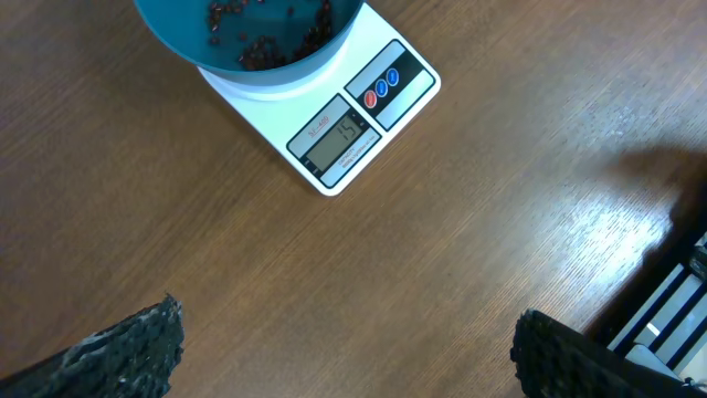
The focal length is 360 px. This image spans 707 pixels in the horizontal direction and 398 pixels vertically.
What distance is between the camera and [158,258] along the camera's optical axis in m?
0.321

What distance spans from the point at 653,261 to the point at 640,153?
10.3cm

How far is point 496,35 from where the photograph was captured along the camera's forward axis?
35.0 cm

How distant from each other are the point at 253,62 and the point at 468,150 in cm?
20.8

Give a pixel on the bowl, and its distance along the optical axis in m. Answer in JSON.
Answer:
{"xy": [249, 61], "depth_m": 0.299}

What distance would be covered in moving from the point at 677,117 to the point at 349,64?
1.057 feet

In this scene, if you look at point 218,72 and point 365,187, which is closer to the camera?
point 218,72

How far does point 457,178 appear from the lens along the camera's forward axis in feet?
1.097

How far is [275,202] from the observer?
329 millimetres

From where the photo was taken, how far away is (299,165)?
1.031 ft

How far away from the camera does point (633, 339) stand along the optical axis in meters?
0.305

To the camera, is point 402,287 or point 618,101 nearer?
point 402,287

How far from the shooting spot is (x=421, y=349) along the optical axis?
12.51 inches

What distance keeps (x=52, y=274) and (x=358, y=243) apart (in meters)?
0.276

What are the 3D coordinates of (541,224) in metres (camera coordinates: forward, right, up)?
(0.332, 0.174, -0.023)

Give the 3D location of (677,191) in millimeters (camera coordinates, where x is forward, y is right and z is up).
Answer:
(338, 307, 8)

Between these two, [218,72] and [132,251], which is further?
[132,251]

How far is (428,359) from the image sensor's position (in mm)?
317
